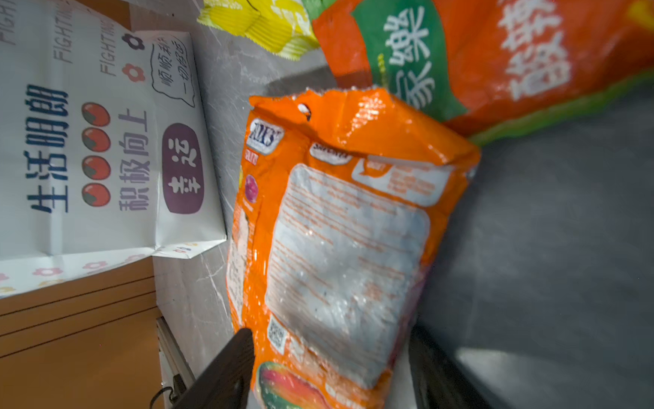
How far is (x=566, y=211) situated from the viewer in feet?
0.205

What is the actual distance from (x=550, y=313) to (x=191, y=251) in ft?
0.874

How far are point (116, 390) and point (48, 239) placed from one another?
664 millimetres

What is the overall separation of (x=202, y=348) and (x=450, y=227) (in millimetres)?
369

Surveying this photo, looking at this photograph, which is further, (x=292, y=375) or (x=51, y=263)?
(x=51, y=263)

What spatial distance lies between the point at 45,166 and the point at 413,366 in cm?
22.3

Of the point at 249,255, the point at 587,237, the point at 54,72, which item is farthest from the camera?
the point at 54,72

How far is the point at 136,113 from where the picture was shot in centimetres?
18.7

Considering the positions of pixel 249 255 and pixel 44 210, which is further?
pixel 44 210

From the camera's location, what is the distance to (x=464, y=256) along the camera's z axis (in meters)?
0.082

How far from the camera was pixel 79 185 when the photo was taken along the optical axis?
6.48 inches

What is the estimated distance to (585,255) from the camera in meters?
0.061

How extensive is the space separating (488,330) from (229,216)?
0.204 meters

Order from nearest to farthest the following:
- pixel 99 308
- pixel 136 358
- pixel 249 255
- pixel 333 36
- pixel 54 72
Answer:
pixel 333 36, pixel 249 255, pixel 54 72, pixel 99 308, pixel 136 358

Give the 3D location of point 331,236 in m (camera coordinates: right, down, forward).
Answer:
(0.002, 0.010, 0.087)

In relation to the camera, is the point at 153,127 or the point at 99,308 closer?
the point at 153,127

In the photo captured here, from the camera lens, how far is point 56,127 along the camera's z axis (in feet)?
0.509

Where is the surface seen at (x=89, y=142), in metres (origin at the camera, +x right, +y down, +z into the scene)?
(-0.155, -0.038, 0.166)

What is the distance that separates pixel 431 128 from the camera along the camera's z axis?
0.066 meters

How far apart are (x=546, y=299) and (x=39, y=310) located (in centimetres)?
78.7

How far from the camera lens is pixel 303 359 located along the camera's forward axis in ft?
0.320

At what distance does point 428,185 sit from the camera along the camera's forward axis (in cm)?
6.8

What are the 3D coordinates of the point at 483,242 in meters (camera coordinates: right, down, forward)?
(0.048, 0.011, 0.077)
